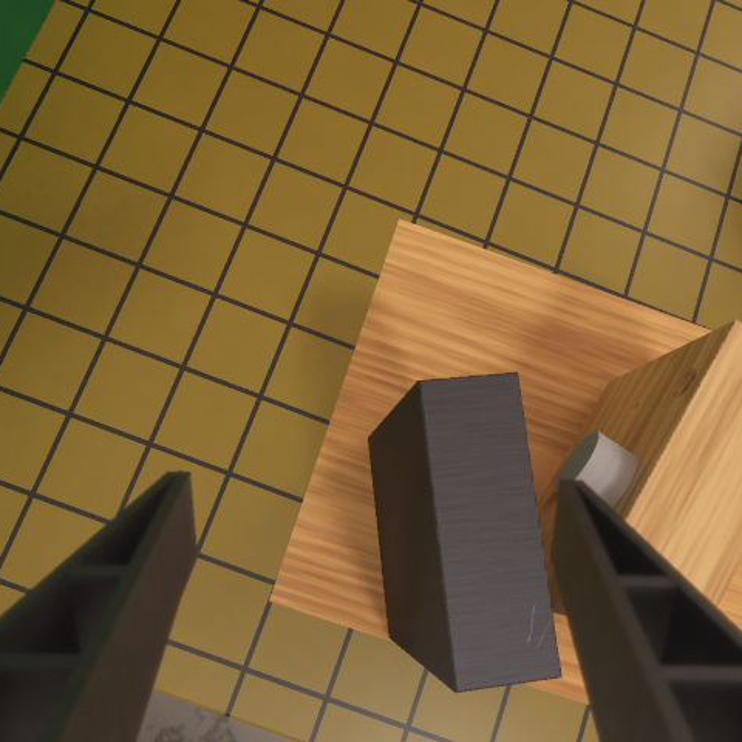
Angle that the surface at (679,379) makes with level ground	85°
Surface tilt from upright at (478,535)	90°
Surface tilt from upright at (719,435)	90°
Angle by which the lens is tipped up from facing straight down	14°
